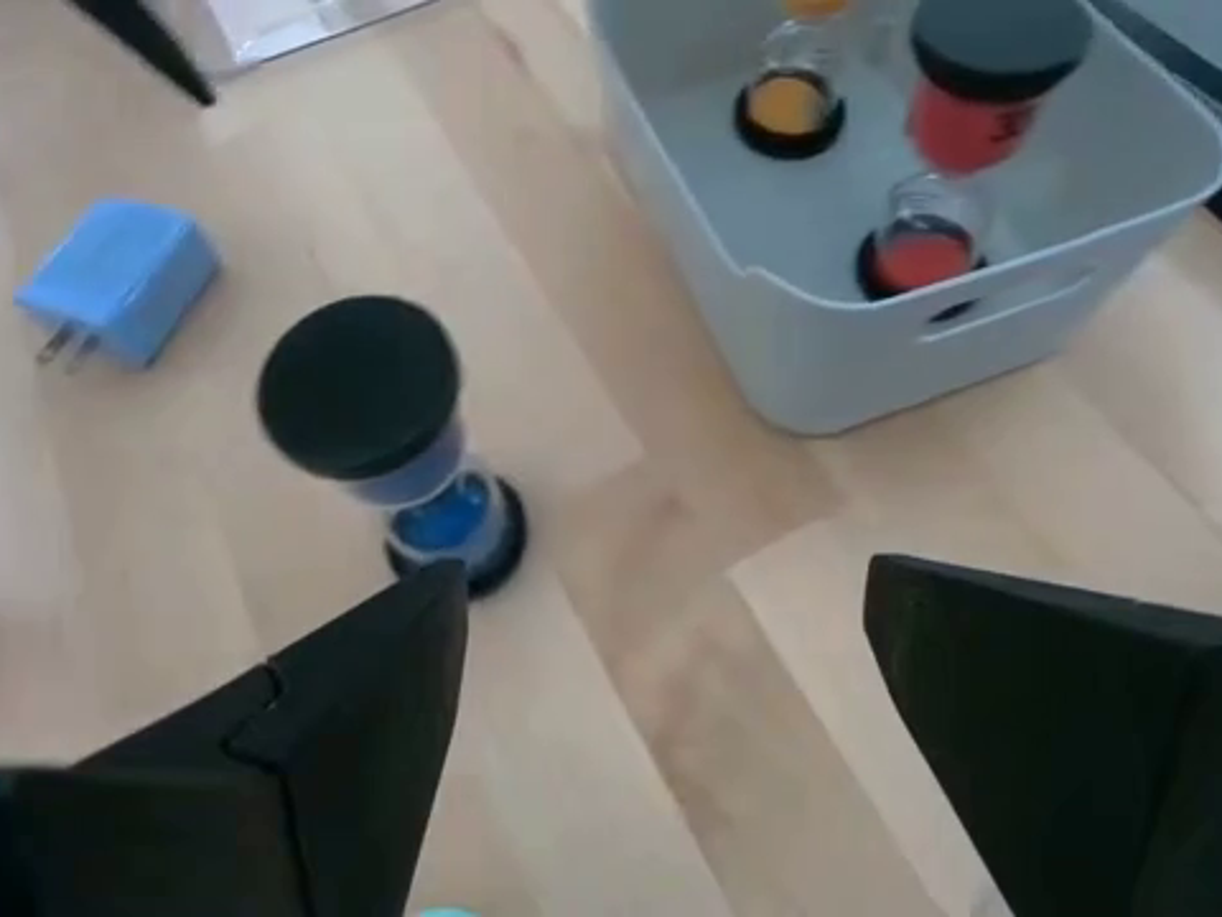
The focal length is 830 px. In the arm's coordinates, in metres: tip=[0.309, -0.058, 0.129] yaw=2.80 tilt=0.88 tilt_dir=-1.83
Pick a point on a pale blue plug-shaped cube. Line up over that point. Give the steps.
Pale blue plug-shaped cube: pixel (113, 289)
Going straight down, the gripper lands at: (685, 777)
Gap right in the image ≈ -0.199 m
Gap up in the image ≈ 0.161 m
Image right, in the arm's axes = (cos(yaw), sin(yaw)) = (cos(2.80), sin(2.80)) = (-0.942, 0.335)
Image up, in the arm's axes = (-sin(yaw), cos(yaw)) = (-0.335, -0.942)
Move = gap right × image right + gap up × image up = -0.199 × (-0.942, 0.335) + 0.161 × (-0.335, -0.942) = (0.134, -0.218) m
New position = tip + move = (0.309, -0.058) + (0.134, -0.218) = (0.443, -0.276) m
Distance to move = √(0.134² + (-0.218)²) = 0.256 m
Lined up already (within 0.02 m)? 0.256 ≥ 0.02, so no
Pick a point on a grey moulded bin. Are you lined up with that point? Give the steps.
Grey moulded bin: pixel (838, 357)
Going straight down, the gripper lands at: (685, 777)
Gap right in the image ≈ 0.047 m
Gap up in the image ≈ 0.103 m
Image right, in the arm's axes = (cos(yaw), sin(yaw)) = (cos(2.80), sin(2.80)) = (-0.942, 0.335)
Image up, in the arm's axes = (-sin(yaw), cos(yaw)) = (-0.335, -0.942)
Move = gap right × image right + gap up × image up = 0.047 × (-0.942, 0.335) + 0.103 × (-0.335, -0.942) = (-0.079, -0.081) m
New position = tip + move = (0.309, -0.058) + (-0.079, -0.081) = (0.230, -0.139) m
Distance to move = √((-0.079)² + (-0.081)²) = 0.113 m
Lined up (within 0.02 m)? 0.113 ≥ 0.02, so no
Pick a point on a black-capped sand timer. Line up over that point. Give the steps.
Black-capped sand timer: pixel (362, 373)
Going straight down, the gripper lands at: (685, 777)
Gap right in the image ≈ -0.070 m
Gap up in the image ≈ 0.071 m
Image right, in the arm's axes = (cos(yaw), sin(yaw)) = (cos(2.80), sin(2.80)) = (-0.942, 0.335)
Image up, in the arm's axes = (-sin(yaw), cos(yaw)) = (-0.335, -0.942)
Move = gap right × image right + gap up × image up = -0.070 × (-0.942, 0.335) + 0.071 × (-0.335, -0.942) = (0.042, -0.090) m
New position = tip + move = (0.309, -0.058) + (0.042, -0.090) = (0.351, -0.148) m
Distance to move = √(0.042² + (-0.090)²) = 0.099 m
Lined up already (within 0.02 m)? 0.099 ≥ 0.02, so no
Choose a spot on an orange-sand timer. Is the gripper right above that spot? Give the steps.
Orange-sand timer: pixel (787, 105)
Going straight down, the gripper lands at: (685, 777)
Gap right in the image ≈ 0.052 m
Gap up in the image ≈ 0.254 m
Image right, in the arm's axes = (cos(yaw), sin(yaw)) = (cos(2.80), sin(2.80)) = (-0.942, 0.335)
Image up, in the arm's axes = (-sin(yaw), cos(yaw)) = (-0.335, -0.942)
Move = gap right × image right + gap up × image up = 0.052 × (-0.942, 0.335) + 0.254 × (-0.335, -0.942) = (-0.134, -0.222) m
New position = tip + move = (0.309, -0.058) + (-0.134, -0.222) = (0.175, -0.280) m
Distance to move = √((-0.134)² + (-0.222)²) = 0.259 m
Lined up (within 0.02 m)? 0.259 ≥ 0.02, so no
